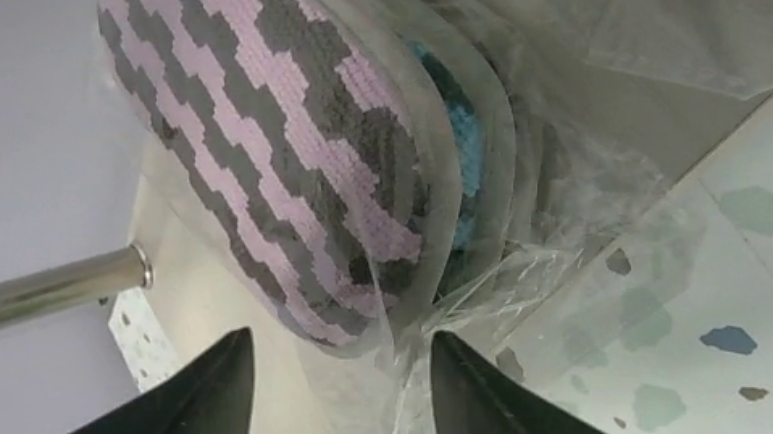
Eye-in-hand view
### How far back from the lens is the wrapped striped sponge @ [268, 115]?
14.2 cm

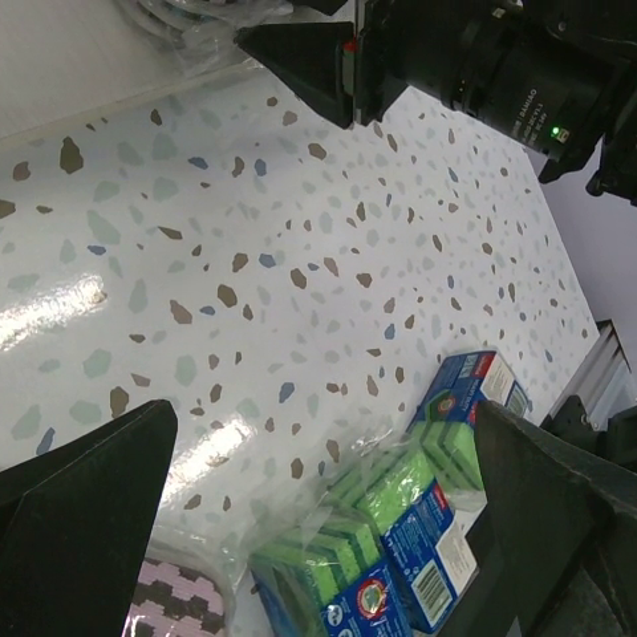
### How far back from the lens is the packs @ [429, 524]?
39.9 cm

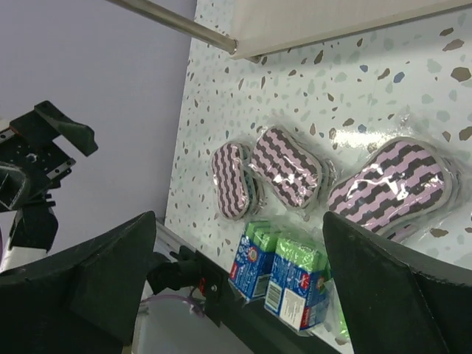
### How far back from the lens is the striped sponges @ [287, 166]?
45.8 cm

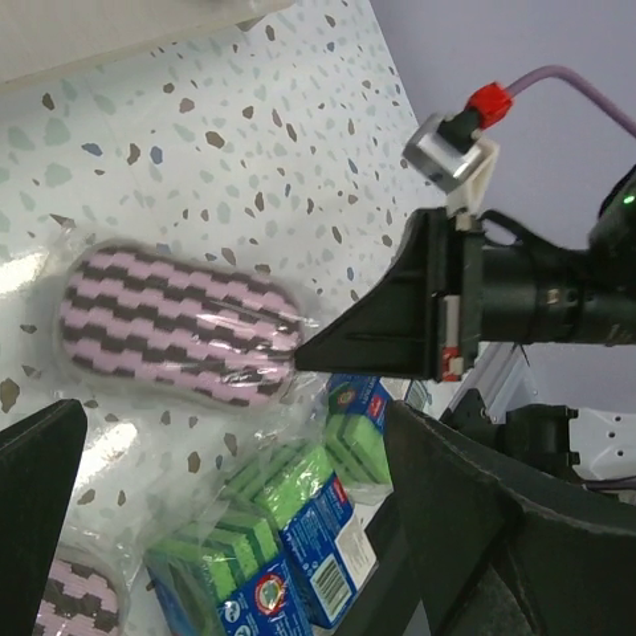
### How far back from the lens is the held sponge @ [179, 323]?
31.2 cm

